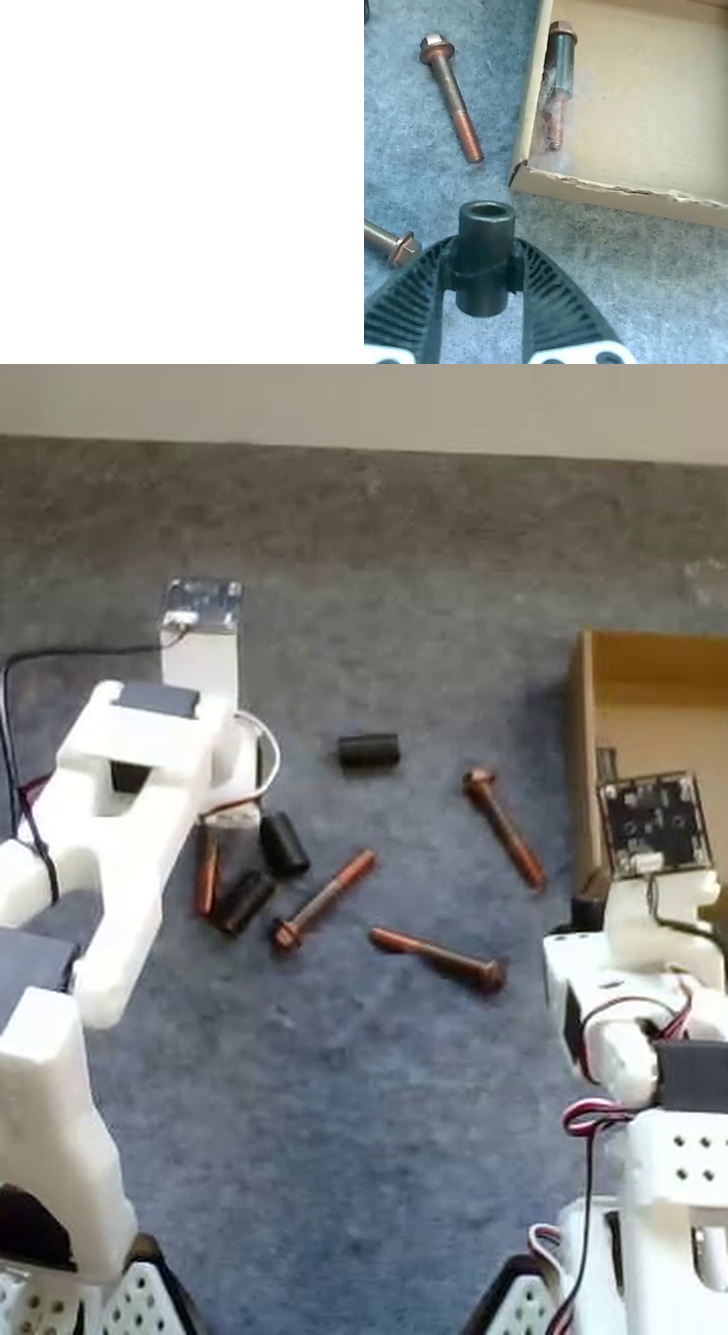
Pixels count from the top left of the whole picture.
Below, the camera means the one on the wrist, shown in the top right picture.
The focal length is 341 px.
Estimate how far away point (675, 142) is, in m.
0.204
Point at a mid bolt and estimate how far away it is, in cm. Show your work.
Pixel: (451, 95)
Endpoints: (431, 34), (466, 158)
Apparent size = sqrt((466 - 431)**2 + (158 - 34)**2) = 129 px
Physical size ~ 7.1 cm
Depth = focal length * physical size / apparent size = 341 * 7.1 / 129 = 18.8 cm
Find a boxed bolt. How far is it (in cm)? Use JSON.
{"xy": [559, 68], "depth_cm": 18.8}
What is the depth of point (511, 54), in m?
0.210
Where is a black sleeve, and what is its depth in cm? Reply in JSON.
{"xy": [486, 224], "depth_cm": 10.9}
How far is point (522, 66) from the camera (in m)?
0.209
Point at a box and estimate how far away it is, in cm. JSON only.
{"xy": [614, 193], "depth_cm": 14.8}
